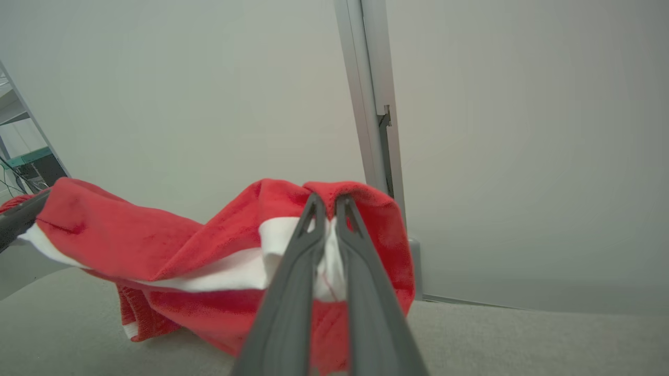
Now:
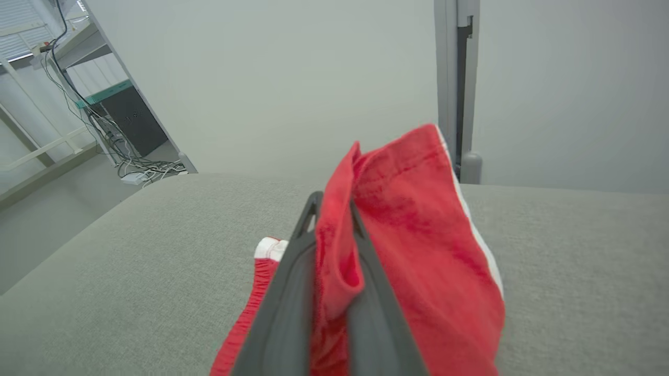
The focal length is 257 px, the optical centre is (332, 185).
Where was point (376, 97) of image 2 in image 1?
[305, 178]
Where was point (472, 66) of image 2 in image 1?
[395, 152]
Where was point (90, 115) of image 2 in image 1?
[18, 176]
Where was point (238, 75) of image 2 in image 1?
[162, 149]
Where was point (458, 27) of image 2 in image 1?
[377, 115]
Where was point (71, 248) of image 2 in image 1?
out of view
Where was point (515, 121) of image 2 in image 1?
[445, 206]
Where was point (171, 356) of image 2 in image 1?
out of view
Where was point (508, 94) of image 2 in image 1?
[434, 180]
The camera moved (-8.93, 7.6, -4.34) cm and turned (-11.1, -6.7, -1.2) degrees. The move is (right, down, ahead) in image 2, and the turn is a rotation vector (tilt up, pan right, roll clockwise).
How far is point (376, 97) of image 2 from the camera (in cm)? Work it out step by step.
In image 1: (305, 178)
Lens distortion: small
With the camera's turn undone = (305, 178) rotated by (11.1, 6.7, 1.2) degrees = (336, 127)
Disparity in x = 336 - 376 = -40 px
Pixels from centre = 336 - 332 = 4 px
Depth = (focal length × move right - pixels from centre × move ahead) / disparity = (257 × (-8.93) - 4 × (-4.34)) / (-40) = (-2295.01 - (-17.36)) / (-40) = -2277.65 / (-40) = 56.9 cm
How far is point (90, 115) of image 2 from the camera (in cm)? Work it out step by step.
In image 1: (18, 176)
Lens distortion: too large to triangulate
Depth by eye ≈ 153.4 cm
